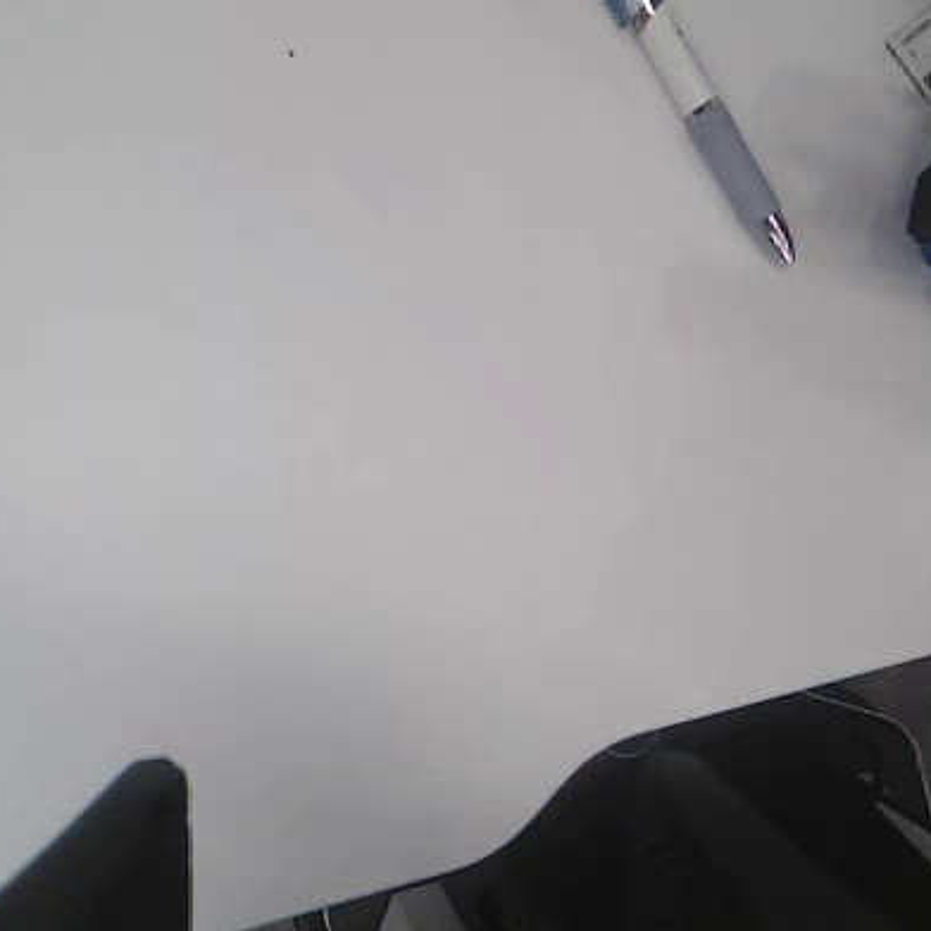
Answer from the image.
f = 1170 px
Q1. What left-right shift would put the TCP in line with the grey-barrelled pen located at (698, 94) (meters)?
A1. I'd say 0.091 meters to the right.

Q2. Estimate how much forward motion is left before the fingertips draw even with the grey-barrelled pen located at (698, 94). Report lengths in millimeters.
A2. Roughly 286 millimeters.

